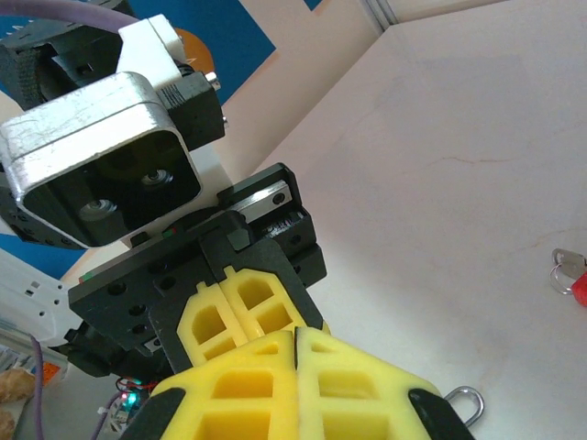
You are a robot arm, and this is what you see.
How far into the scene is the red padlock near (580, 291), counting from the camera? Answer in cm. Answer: about 23.0 centimeters
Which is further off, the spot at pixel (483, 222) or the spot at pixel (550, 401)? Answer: the spot at pixel (483, 222)
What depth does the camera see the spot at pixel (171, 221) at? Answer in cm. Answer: about 15.7 centimeters
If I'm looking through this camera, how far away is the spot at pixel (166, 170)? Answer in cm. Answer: about 10.3 centimeters
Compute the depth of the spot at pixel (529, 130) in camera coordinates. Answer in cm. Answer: about 35.9 centimeters
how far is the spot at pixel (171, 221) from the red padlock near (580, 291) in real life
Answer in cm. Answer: about 25.3 centimeters
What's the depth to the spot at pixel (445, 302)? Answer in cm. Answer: about 30.5 centimeters
